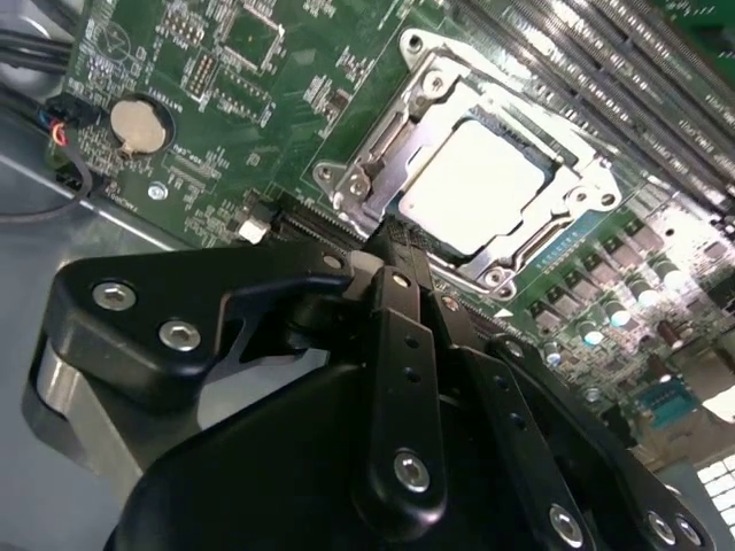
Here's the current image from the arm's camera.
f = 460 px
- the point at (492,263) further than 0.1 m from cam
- Yes
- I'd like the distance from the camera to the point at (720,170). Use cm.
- 16.1 cm.
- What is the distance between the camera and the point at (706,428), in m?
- Approximately 0.210 m.
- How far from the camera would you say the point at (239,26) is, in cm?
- It's roughly 14.9 cm from the lens.
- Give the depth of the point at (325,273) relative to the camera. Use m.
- The depth is 0.107 m.
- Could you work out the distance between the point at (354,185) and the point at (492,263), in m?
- That's roughly 0.066 m.
